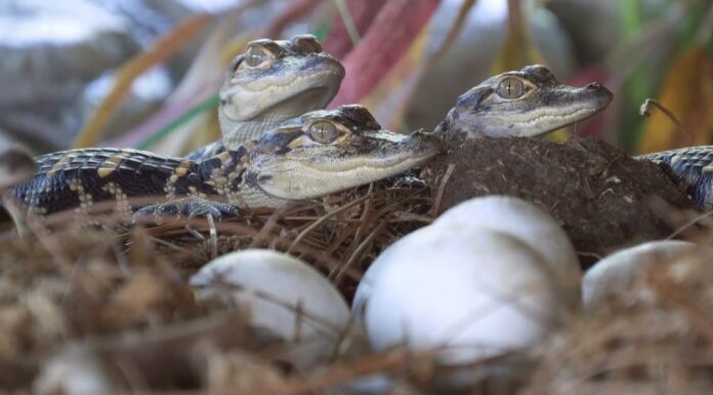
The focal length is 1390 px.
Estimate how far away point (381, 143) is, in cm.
40.4
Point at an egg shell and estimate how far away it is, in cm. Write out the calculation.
Location: (459, 294)
Edge pixels: (361, 292), (555, 292)
Size in the image = 555 − 361 = 194 px
Real size ≈ 4.2 cm
Distance = focal length × real size ÷ size in the image = 1390 × 4.2 ÷ 194 = 30.1 cm
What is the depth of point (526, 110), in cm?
42.0
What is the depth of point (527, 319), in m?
0.296
